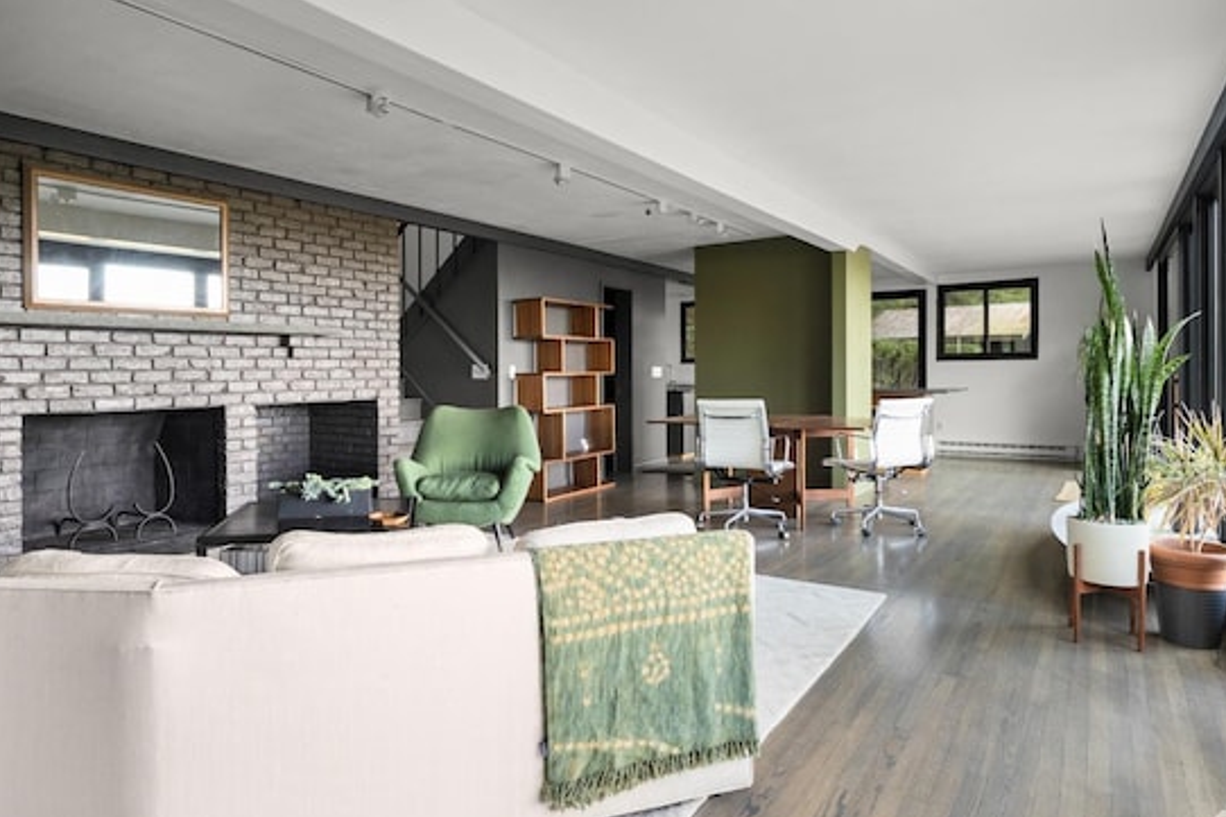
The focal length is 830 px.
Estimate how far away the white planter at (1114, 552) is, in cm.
330.1
